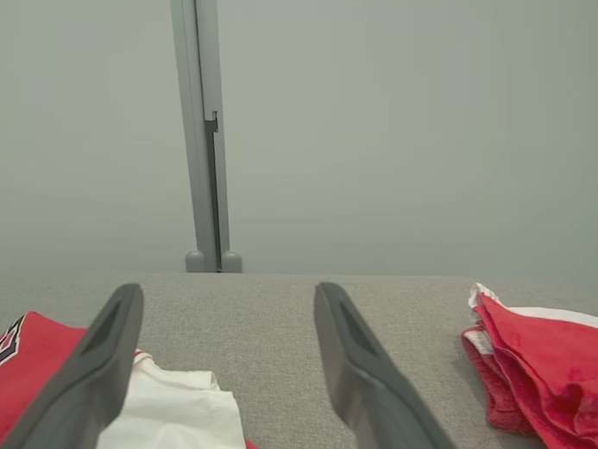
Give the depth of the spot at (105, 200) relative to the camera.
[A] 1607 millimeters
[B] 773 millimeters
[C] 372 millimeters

[B]

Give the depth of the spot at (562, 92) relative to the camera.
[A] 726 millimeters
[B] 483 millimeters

[A]

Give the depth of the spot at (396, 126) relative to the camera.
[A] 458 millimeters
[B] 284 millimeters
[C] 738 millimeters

[C]

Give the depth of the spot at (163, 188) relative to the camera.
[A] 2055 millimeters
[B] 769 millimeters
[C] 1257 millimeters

[B]

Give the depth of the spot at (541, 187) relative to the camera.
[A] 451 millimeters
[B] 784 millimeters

[B]

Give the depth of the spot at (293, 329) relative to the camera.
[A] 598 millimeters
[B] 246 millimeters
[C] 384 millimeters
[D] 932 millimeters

[C]

